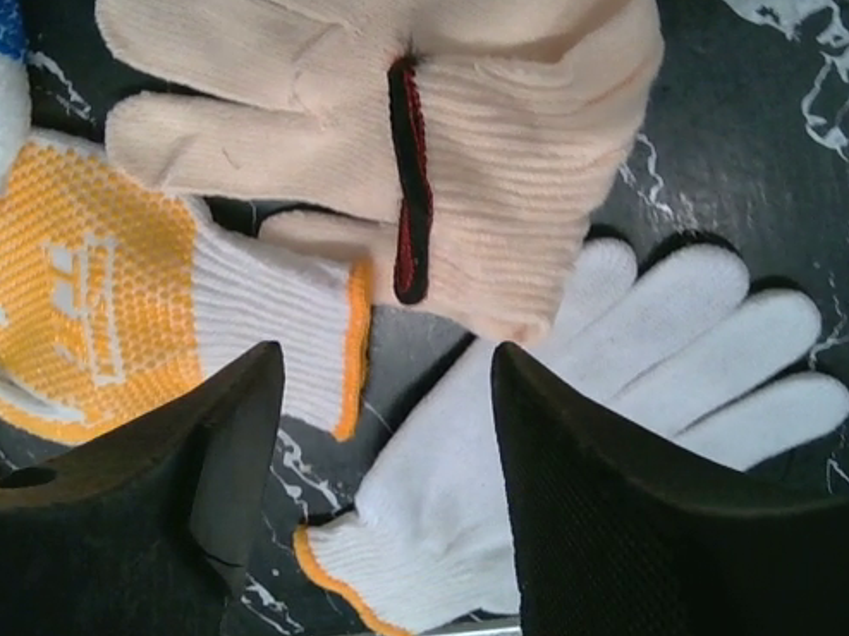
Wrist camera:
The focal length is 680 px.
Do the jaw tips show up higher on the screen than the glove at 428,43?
No.
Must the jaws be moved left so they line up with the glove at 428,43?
no
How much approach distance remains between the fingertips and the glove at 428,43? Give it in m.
0.076 m in the pointing direction.
